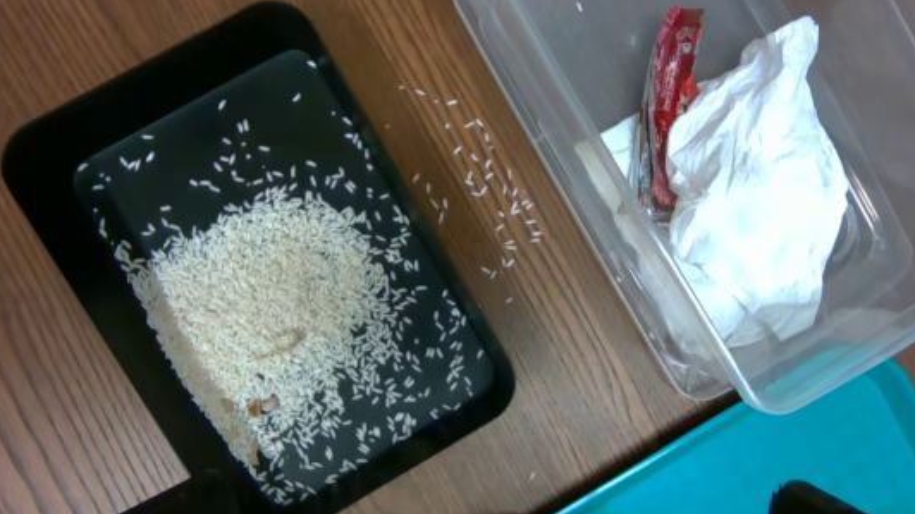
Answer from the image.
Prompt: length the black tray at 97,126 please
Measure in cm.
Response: 27.5 centimetres

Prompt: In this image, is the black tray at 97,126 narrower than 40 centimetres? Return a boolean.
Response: true

